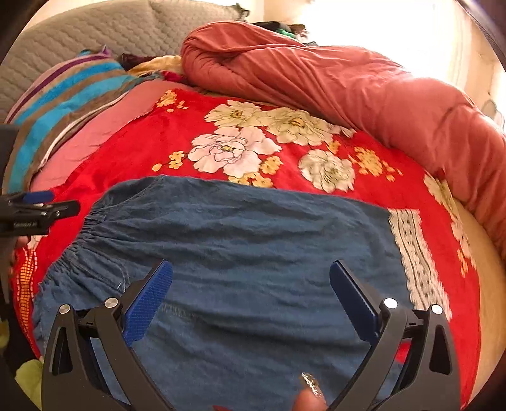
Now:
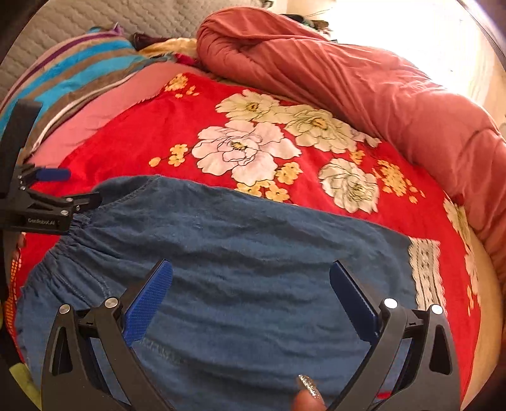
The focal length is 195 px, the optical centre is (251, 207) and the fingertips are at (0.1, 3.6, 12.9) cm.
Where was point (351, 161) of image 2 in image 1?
[327, 150]
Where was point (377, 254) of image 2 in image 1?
[356, 223]
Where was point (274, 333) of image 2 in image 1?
[268, 286]
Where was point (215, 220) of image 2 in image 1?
[213, 205]
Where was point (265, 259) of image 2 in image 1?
[255, 229]
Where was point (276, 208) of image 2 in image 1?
[262, 192]
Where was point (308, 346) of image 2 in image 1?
[299, 298]
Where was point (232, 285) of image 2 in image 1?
[230, 251]
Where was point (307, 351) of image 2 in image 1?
[299, 302]
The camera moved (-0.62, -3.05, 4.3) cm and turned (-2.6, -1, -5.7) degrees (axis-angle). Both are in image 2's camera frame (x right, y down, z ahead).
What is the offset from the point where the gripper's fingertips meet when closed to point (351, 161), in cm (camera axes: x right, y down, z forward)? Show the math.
Match in image 1: (327, 150)
Lens distortion: too large to triangulate
Depth ≈ 29.6 cm
Right of the camera ≈ 17.3 cm
Down from the camera ≈ -8.0 cm
Offset = (right, down, depth) - fingertips = (17.3, -8.0, 29.6) - (0.1, 3.6, 12.9) = (17.2, -11.6, 16.7) cm
Is that point where the fingertips would close? no
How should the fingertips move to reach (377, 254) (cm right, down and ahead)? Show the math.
Match in image 1: (356, 223)
Lens distortion: too large to triangulate
Depth ≈ 18.9 cm
Right of the camera ≈ 14.9 cm
Down from the camera ≈ 5.5 cm
Offset = (right, down, depth) - fingertips = (14.9, 5.5, 18.9) - (0.1, 3.6, 12.9) = (14.8, 1.9, 6.0) cm
Is that point where the fingertips would close? no
